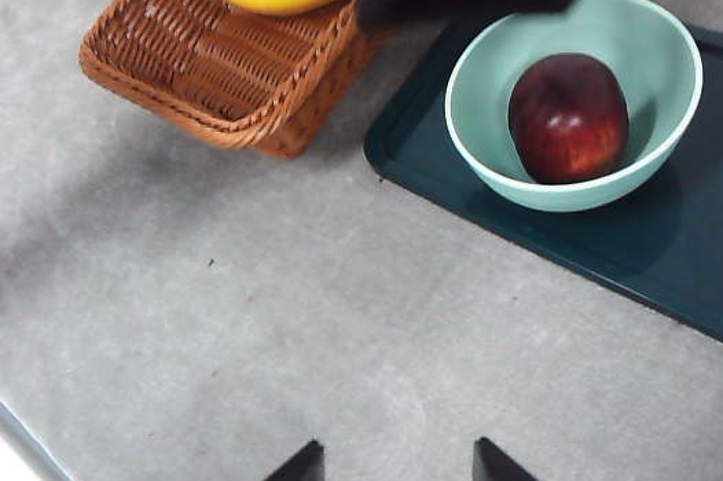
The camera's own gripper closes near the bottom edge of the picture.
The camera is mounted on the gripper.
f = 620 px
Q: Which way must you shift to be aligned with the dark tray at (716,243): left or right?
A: Right
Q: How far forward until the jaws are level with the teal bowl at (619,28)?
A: Around 252 millimetres
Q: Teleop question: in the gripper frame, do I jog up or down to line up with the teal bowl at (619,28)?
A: Up
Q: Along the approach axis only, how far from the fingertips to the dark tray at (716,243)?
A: Around 195 millimetres
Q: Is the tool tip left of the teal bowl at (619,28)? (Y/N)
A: Y
